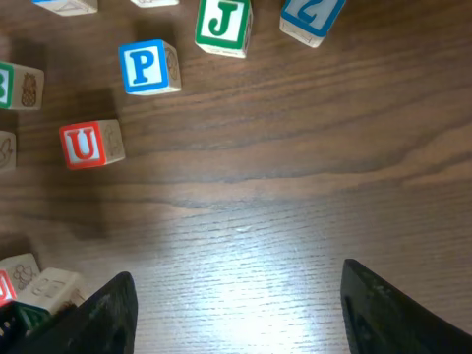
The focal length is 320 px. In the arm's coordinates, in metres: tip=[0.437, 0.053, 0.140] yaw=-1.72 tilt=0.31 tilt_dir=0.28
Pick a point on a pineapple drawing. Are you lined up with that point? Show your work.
Pineapple drawing: pixel (29, 84)
Spot straight below the gripper: (255, 194)
Gap right in the image ~ -0.166 m
Gap up in the image ~ 0.080 m
Image right, in the arm's axes = (cos(yaw), sin(yaw)) = (cos(-1.72), sin(-1.72)) = (-0.149, -0.989)
Image up, in the arm's axes = (-sin(yaw), cos(yaw)) = (0.989, -0.149)
Move = gap right * image right + gap up * image up = -0.166 * (-0.149, -0.989) + 0.080 * (0.989, -0.149) = (0.104, 0.152) m
Target = tip + move = (0.437, 0.053) + (0.104, 0.152) = (0.541, 0.205) m
Length of the move = sqrt(0.104**2 + 0.152**2) = 0.184 m
Lined up (within 0.02 m)? 0.184 >= 0.02, so no
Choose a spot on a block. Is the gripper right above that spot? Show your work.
Block: pixel (8, 83)
Spot straight below the gripper: (255, 194)
Gap right in the image ~ -0.170 m
Gap up in the image ~ 0.079 m
Image right, in the arm's axes = (cos(yaw), sin(yaw)) = (cos(-1.72), sin(-1.72)) = (-0.149, -0.989)
Image up, in the arm's axes = (-sin(yaw), cos(yaw)) = (0.989, -0.149)
Move = gap right * image right + gap up * image up = -0.170 * (-0.149, -0.989) + 0.079 * (0.989, -0.149) = (0.103, 0.156) m
Target = tip + move = (0.437, 0.053) + (0.103, 0.156) = (0.540, 0.209) m
Length of the move = sqrt(0.103**2 + 0.156**2) = 0.187 m
Lined up (within 0.02 m)? 0.187 >= 0.02, so no
